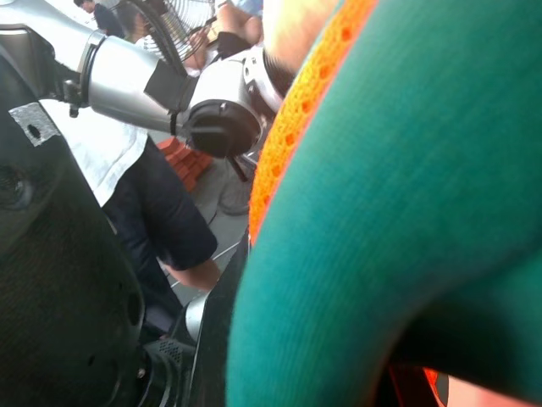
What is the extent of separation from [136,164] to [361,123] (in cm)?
75.9

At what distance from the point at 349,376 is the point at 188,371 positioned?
29.8cm

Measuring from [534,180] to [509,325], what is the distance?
0.089 ft

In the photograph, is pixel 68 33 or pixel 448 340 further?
pixel 68 33

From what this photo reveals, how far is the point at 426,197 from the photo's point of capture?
5.1cm

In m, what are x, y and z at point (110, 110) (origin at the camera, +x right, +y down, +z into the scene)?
(-0.140, -0.083, 0.297)

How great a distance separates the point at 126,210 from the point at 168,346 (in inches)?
18.04

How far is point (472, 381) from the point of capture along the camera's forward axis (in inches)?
2.52

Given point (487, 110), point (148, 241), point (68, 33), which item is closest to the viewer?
point (487, 110)

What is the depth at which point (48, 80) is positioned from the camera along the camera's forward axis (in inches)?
10.41

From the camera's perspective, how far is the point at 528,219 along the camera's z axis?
5.1 cm

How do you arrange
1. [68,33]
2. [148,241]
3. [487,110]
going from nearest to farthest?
[487,110] < [68,33] < [148,241]

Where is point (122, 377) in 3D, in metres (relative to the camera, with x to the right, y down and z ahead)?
(-0.105, 0.128, 0.242)

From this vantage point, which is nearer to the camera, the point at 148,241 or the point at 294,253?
the point at 294,253

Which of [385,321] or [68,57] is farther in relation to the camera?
[68,57]

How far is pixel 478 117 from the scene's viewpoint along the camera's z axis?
47 mm

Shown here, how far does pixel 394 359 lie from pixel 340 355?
0.062ft

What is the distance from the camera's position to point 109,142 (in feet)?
2.206

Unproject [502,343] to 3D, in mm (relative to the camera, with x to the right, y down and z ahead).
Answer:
(43, 26, 60)

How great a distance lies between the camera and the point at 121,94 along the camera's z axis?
287 mm

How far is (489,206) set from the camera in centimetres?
5.0

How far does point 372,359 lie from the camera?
6.2cm
